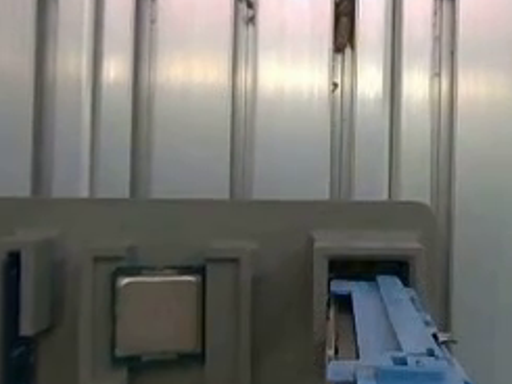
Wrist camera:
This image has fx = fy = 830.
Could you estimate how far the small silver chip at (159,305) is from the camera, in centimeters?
The camera is 31.1 centimeters from the small silver chip at (159,305).
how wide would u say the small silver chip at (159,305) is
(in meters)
About 0.032 meters across.
